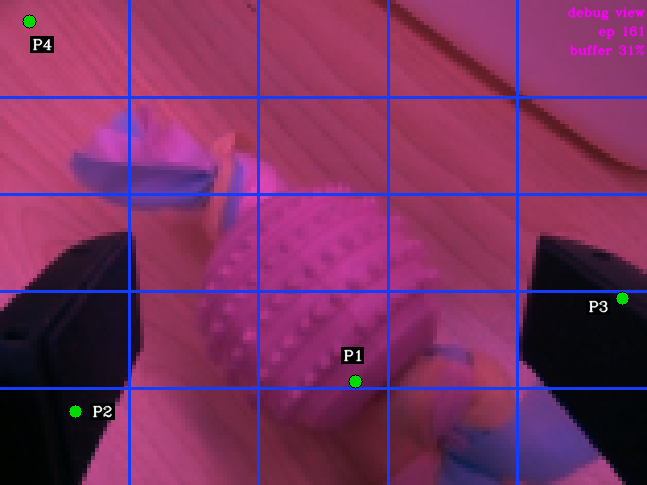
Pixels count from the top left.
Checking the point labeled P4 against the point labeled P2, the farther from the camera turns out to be the point labeled P4.
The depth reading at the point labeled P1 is 4.4 inches.
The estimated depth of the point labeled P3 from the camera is 3.1 inches.
